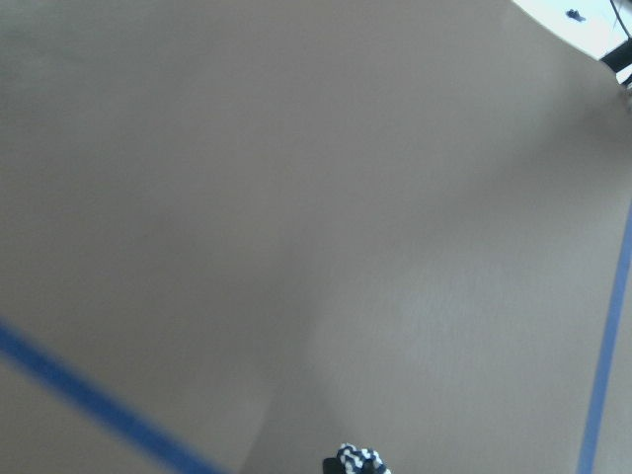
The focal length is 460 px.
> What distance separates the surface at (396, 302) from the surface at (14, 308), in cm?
Around 18.1 cm.
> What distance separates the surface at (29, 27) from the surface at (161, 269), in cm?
Around 14.9 cm.
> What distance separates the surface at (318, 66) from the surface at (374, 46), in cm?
Around 5.0 cm.
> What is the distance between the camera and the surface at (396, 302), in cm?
It's 25.2 cm away.
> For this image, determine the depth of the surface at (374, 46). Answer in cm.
The camera is 31.5 cm from the surface at (374, 46).
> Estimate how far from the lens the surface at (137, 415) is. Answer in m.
About 0.194 m from the camera.
